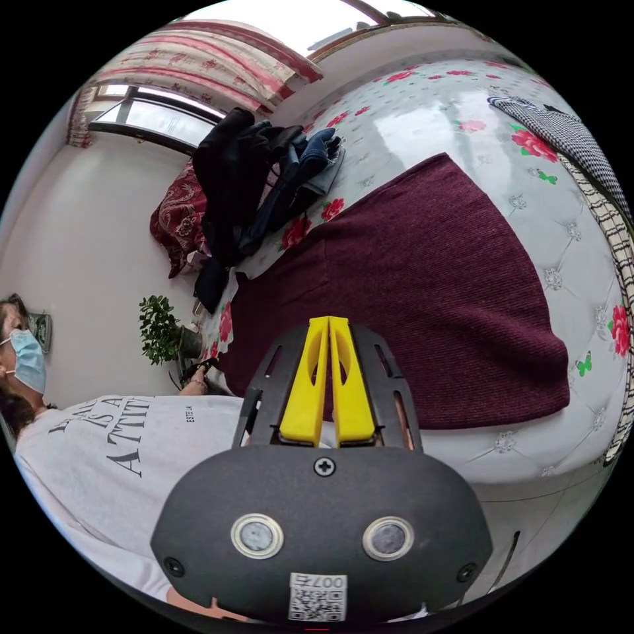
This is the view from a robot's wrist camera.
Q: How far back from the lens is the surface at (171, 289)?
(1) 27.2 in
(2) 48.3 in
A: (2)
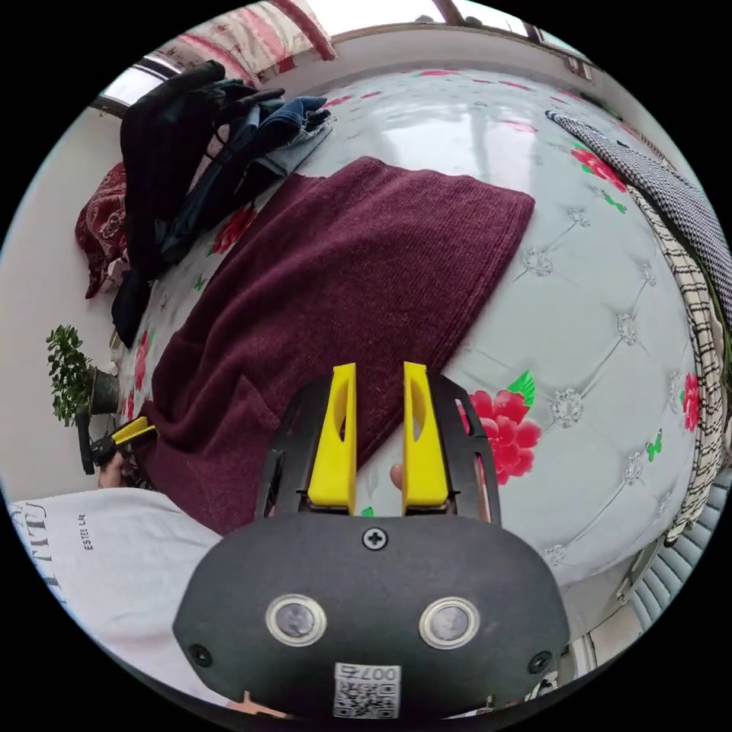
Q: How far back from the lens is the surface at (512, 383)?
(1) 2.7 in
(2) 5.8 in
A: (2)
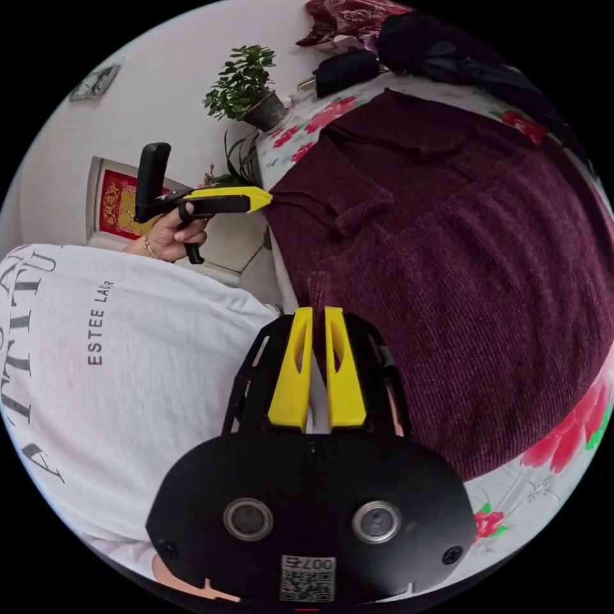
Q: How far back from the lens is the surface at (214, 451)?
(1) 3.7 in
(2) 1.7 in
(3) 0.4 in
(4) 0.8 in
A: (2)
